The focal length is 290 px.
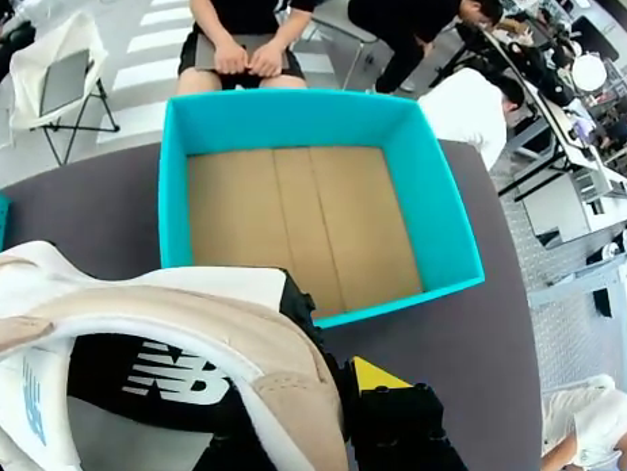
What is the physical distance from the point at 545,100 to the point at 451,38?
7.406 ft

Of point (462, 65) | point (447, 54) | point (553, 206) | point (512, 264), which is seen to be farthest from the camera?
point (447, 54)

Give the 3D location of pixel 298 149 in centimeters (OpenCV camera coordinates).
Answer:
(-2.7, -14.8, 47.6)

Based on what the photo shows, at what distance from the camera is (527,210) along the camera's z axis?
1776mm

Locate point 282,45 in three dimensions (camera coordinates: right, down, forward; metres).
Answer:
(-0.113, -0.636, 0.796)

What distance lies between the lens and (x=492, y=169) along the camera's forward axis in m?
1.810

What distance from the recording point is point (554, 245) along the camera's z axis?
1.688 m

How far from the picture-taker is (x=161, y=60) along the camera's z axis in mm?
1469

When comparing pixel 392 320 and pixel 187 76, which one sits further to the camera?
pixel 187 76

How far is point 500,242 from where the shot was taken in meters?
0.543

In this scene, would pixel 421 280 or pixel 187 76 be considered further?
pixel 187 76

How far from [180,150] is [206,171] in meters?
0.060

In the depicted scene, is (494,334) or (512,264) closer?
(494,334)

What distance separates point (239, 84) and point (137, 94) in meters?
0.995

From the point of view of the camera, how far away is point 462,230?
0.355 meters

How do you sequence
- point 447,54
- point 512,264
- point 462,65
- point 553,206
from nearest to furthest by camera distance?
point 512,264 → point 553,206 → point 462,65 → point 447,54

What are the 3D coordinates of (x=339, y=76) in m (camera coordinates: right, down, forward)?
(0.158, -1.083, 1.716)

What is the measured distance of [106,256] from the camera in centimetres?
34.7

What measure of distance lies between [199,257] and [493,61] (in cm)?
249.3

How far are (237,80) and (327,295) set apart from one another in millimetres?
807

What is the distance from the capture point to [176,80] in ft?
4.708

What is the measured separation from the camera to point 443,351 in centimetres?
42.6

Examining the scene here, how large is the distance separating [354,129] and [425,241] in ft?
0.729
